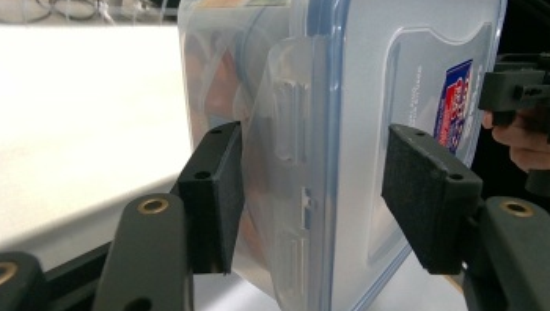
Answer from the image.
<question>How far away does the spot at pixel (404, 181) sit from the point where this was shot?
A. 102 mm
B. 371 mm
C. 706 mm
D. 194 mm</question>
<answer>A</answer>
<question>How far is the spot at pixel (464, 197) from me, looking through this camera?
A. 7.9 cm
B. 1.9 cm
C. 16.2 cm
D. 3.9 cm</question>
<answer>A</answer>
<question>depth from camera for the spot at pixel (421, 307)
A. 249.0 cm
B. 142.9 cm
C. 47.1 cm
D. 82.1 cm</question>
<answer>C</answer>
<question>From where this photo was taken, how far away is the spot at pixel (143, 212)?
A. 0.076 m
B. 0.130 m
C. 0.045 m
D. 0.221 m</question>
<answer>A</answer>
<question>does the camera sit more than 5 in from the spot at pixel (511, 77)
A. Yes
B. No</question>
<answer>A</answer>
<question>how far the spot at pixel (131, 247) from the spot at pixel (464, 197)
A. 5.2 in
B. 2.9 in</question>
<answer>B</answer>
